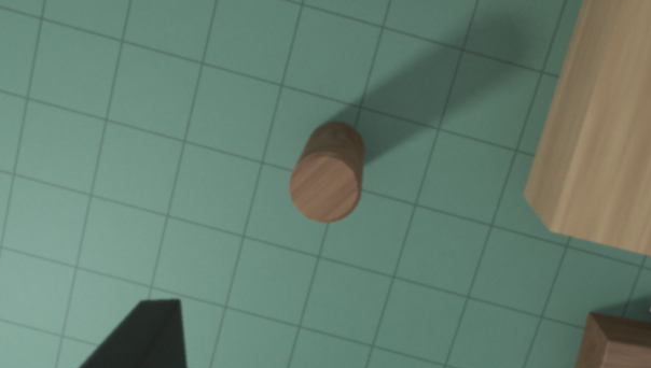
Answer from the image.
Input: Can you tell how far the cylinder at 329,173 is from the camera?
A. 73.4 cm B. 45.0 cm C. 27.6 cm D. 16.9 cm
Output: C.
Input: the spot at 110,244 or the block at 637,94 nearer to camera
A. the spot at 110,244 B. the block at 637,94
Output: B.
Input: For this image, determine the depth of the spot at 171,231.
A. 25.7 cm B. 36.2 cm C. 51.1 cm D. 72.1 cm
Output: B.
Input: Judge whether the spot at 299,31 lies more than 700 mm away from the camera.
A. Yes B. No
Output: B.
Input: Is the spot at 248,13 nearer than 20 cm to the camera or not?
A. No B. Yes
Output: A.
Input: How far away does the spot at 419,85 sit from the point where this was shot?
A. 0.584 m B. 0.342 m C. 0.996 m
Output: B.
